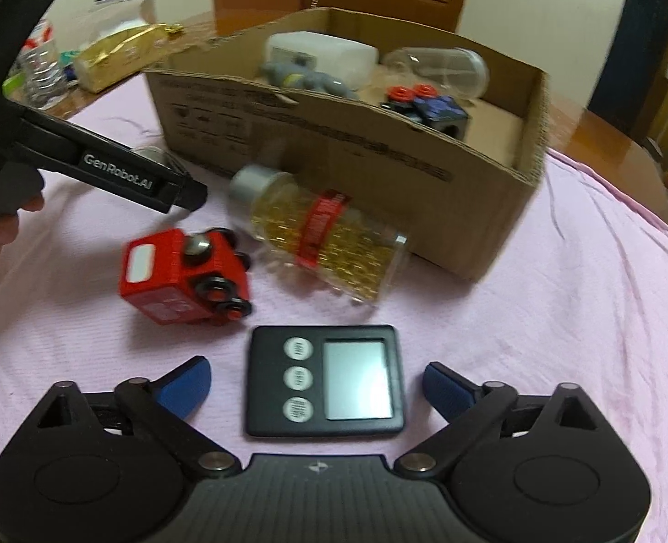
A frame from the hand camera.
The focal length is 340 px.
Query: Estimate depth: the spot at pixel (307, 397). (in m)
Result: Somewhere near 0.13 m.
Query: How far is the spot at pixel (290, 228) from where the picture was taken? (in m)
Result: It's about 0.15 m away.
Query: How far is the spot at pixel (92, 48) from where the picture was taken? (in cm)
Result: It's about 30 cm away.
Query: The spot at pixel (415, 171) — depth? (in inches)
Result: Around 6 in.
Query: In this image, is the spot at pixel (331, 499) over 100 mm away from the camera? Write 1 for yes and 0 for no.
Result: 0
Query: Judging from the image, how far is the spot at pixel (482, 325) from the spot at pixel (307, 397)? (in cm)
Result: Around 10 cm.
